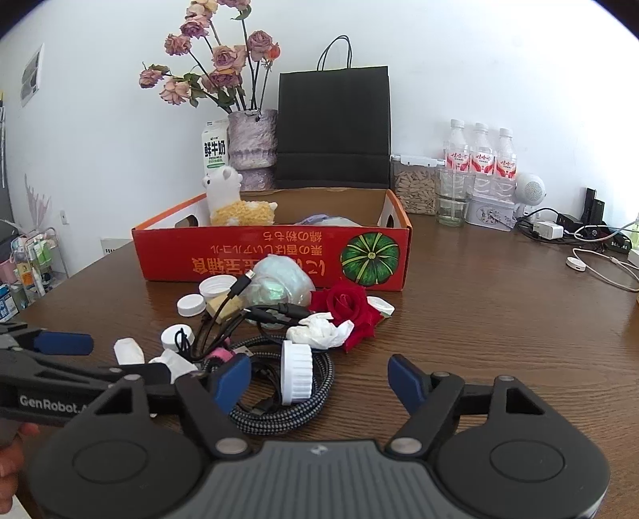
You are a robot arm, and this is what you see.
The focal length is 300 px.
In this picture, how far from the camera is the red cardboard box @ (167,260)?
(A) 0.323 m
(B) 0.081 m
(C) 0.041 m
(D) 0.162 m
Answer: A
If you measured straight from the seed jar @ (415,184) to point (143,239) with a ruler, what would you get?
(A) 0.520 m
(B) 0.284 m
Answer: A
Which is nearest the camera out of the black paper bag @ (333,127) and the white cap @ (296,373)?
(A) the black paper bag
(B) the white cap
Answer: B
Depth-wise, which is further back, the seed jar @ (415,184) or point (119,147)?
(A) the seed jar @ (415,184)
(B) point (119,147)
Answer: B
